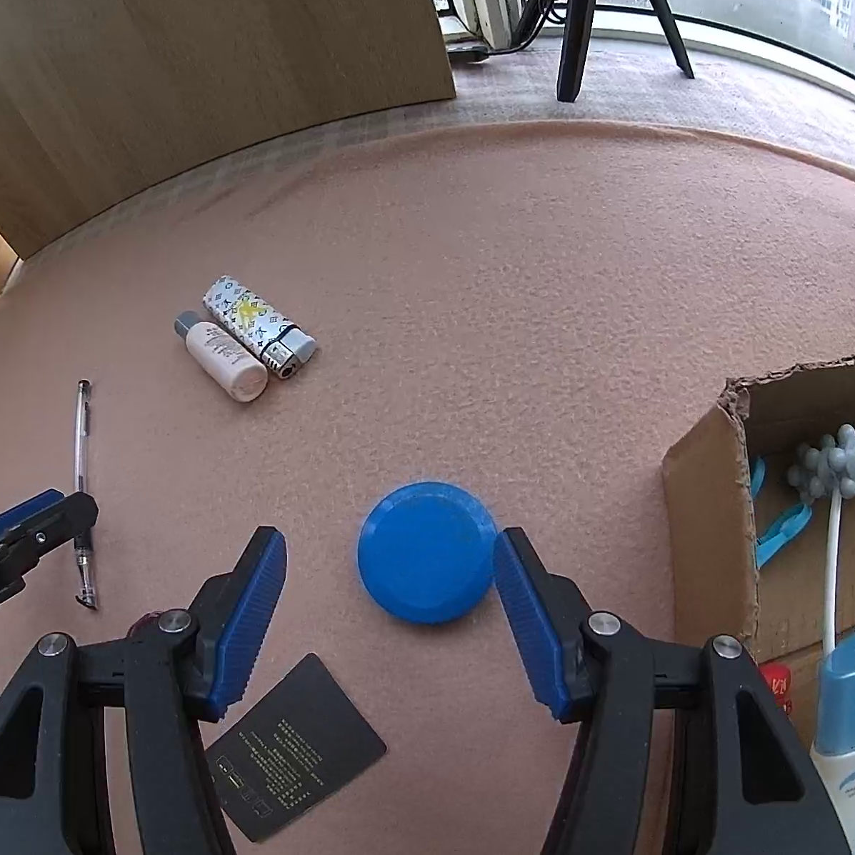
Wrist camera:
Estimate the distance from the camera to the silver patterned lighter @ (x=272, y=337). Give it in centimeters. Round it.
20 centimetres
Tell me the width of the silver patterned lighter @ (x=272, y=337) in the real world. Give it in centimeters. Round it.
2 centimetres
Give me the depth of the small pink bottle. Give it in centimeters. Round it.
19 centimetres
